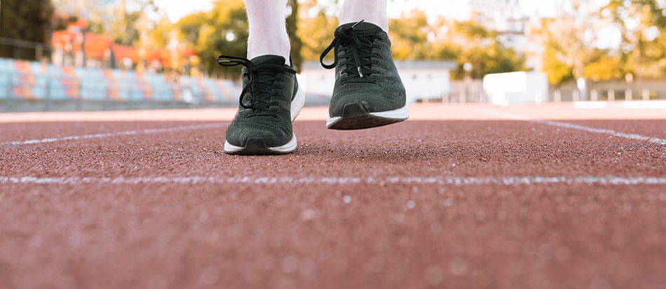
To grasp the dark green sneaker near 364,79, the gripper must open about 8.8cm.
